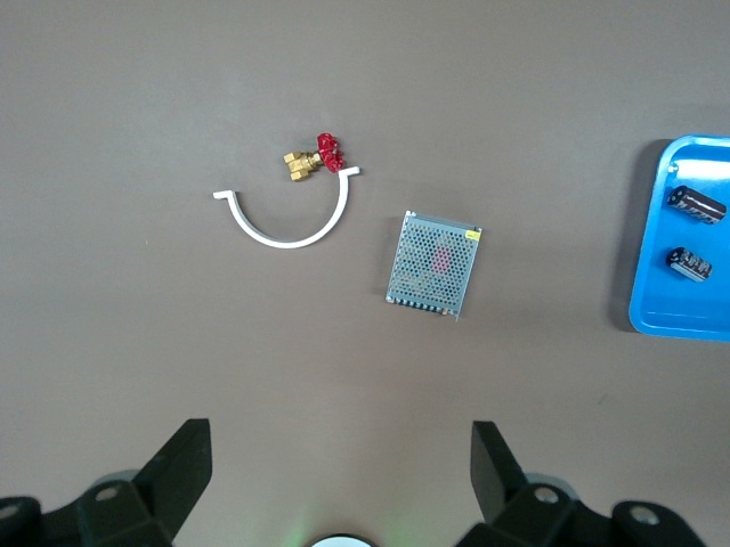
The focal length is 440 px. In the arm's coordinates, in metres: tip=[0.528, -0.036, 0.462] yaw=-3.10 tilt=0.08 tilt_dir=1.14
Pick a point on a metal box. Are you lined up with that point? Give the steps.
Metal box: pixel (434, 266)
Spot straight below the gripper: (374, 268)
Error right in the image ≈ 0.080 m
Error up in the image ≈ 0.008 m
Image right, in the arm's axes = (cos(yaw), sin(yaw)) = (cos(-3.10), sin(-3.10)) = (-0.999, -0.042)
Image up, in the arm's axes = (-sin(yaw), cos(yaw)) = (0.042, -0.999)
Move = error right · image right + error up · image up = 0.080 · (-0.999, -0.042) + 0.008 · (0.042, -0.999) = (-0.080, -0.011) m
Goal = tip + move = (0.528, -0.036) + (-0.080, -0.011) = (0.448, -0.047) m
Length of the move = √((-0.080)² + (-0.011)²) = 0.081 m
Lined up (within 0.02 m)? 0.081 ≥ 0.02, so no
